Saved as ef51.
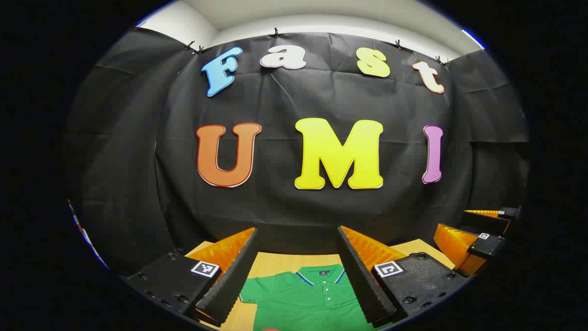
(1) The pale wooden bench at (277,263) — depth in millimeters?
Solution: 507 millimeters
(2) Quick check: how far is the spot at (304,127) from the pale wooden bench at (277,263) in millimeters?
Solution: 605 millimeters
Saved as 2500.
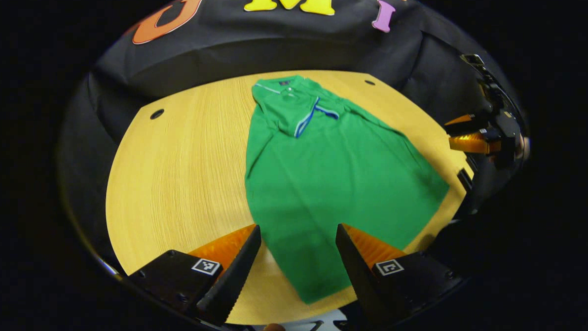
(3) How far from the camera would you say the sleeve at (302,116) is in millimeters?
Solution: 304 millimeters
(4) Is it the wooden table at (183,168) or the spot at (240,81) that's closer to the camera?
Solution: The wooden table at (183,168)
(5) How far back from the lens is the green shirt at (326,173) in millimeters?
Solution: 240 millimeters
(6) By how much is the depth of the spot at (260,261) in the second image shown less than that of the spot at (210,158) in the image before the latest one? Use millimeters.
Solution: 436 millimeters
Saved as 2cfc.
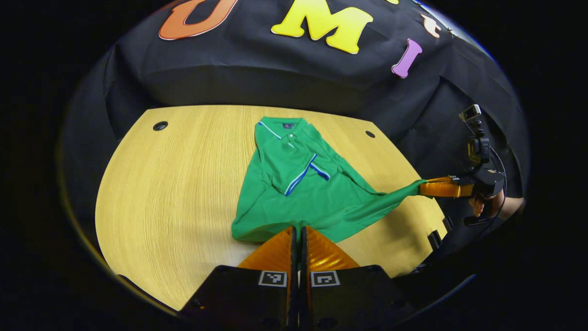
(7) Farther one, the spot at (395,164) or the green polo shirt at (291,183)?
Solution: The spot at (395,164)
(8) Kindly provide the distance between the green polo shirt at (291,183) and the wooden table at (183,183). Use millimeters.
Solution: 224 millimeters
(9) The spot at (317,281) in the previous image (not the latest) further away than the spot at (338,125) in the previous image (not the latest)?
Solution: No
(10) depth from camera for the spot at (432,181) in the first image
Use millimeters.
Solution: 473 millimeters
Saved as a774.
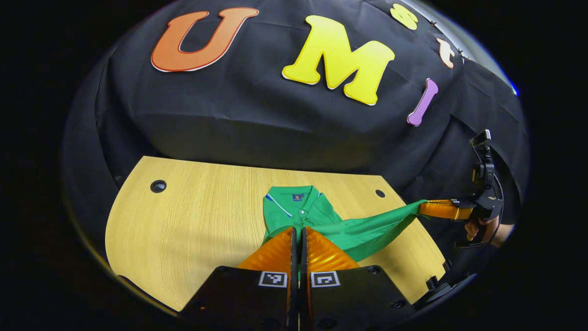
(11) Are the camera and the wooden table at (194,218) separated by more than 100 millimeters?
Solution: Yes
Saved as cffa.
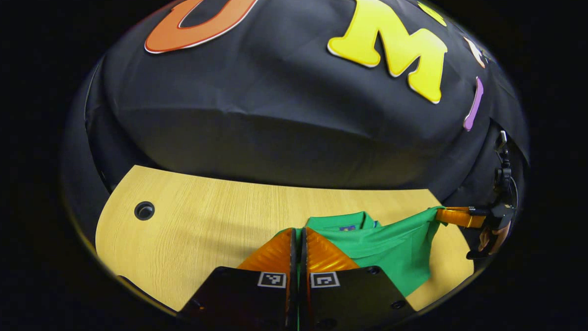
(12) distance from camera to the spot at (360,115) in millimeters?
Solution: 280 millimeters
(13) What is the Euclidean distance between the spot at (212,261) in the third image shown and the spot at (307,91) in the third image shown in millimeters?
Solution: 641 millimeters
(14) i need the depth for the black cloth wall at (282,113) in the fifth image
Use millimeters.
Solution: 268 millimeters
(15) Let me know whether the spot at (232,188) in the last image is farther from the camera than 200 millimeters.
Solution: Yes
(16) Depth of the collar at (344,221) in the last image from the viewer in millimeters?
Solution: 299 millimeters
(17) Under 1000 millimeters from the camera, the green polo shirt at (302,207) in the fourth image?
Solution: Yes
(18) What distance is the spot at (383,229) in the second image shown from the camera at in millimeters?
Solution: 186 millimeters
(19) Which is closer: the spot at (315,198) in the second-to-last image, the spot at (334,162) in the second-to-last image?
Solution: The spot at (315,198) in the second-to-last image
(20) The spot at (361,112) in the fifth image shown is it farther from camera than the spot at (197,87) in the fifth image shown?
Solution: Yes
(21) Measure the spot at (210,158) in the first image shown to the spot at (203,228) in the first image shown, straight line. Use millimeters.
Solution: 363 millimeters
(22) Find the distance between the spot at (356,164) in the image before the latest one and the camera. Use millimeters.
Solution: 645 millimeters
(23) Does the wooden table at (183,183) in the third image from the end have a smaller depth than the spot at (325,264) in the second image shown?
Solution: No
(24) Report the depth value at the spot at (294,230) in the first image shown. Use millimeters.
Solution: 551 millimeters
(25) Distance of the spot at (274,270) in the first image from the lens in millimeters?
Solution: 456 millimeters
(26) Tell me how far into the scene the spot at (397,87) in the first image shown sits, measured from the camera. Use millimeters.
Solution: 540 millimeters
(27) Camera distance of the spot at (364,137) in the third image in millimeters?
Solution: 586 millimeters
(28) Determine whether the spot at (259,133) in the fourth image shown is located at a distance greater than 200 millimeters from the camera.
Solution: Yes
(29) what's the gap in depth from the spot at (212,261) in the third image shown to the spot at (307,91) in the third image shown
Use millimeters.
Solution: 374 millimeters
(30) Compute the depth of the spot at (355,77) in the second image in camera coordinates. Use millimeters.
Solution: 554 millimeters
